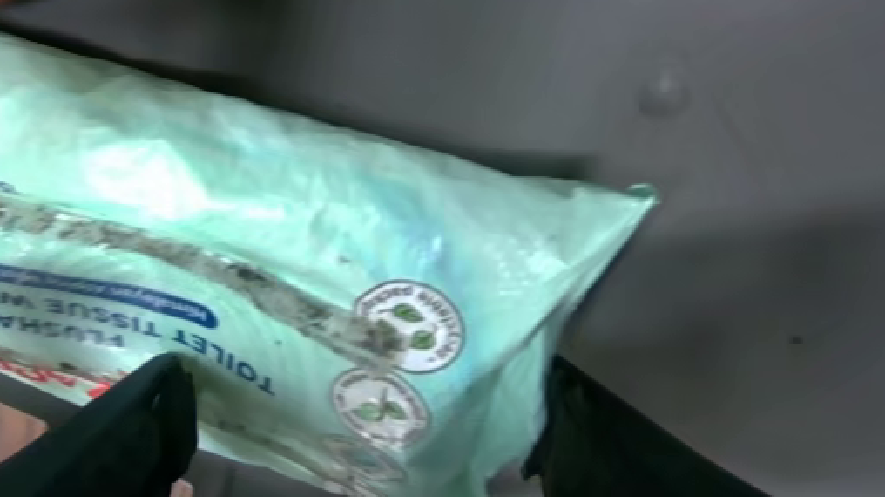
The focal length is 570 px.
1. do i go right to grab the green plastic bag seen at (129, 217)? Answer yes or no.
no
2. How far is the green plastic bag displaced vertically from the end effector's aim, in the end effector frame? Reply in plain English.
Shift 3.3 cm up to line up.
